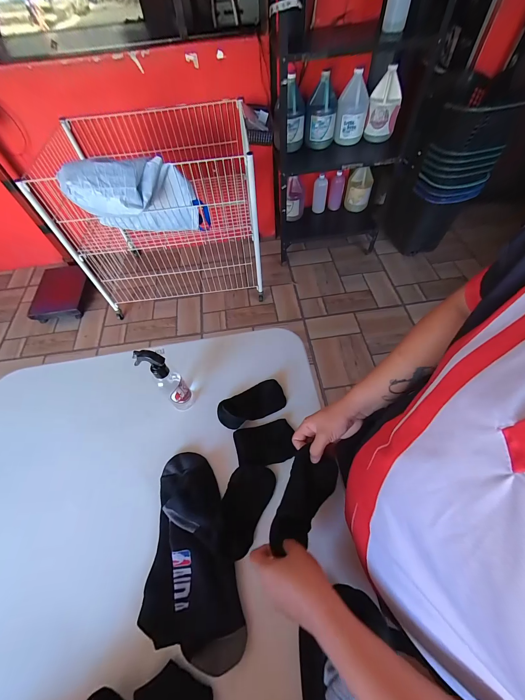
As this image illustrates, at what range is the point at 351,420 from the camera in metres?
0.42

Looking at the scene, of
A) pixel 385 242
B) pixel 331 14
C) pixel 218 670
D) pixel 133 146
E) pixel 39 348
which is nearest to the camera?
pixel 218 670

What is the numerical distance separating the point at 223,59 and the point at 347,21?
540 millimetres

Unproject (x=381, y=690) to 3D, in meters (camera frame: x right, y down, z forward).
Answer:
(0.101, 0.289, 0.232)

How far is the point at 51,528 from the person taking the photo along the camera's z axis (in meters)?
0.64

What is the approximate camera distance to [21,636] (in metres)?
0.52

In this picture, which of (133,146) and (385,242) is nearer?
(133,146)

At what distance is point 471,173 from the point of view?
132.8cm

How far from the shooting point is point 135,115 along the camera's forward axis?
1.30m

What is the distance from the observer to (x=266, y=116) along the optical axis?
1238 mm

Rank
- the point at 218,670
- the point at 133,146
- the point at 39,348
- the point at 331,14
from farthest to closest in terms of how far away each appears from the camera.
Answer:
1. the point at 39,348
2. the point at 133,146
3. the point at 331,14
4. the point at 218,670

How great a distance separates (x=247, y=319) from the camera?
1623 millimetres

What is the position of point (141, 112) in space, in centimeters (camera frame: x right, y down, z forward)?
(-59.2, -115.7, 133.5)

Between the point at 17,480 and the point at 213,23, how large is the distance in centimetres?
213.6

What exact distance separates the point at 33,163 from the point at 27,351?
102.7 cm

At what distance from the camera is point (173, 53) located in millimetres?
1110

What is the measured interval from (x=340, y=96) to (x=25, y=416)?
1731 millimetres

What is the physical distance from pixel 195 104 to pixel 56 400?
1478 mm

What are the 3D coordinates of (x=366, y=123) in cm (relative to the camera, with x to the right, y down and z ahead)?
(50.4, -109.9, 132.9)

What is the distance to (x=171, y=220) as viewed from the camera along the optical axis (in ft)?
4.05

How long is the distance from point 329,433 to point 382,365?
13.1 cm

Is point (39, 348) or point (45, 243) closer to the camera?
point (39, 348)

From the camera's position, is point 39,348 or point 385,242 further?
point 385,242
